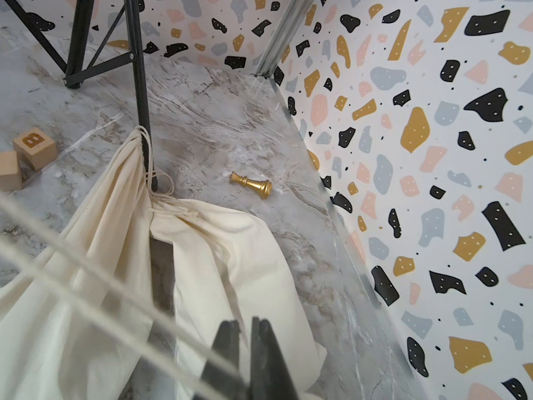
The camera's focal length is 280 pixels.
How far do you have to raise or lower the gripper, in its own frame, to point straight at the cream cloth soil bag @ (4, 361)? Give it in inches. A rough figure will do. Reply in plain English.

3 in down relative to the gripper axis.

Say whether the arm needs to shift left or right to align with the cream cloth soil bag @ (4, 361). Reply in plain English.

I'm going with left.

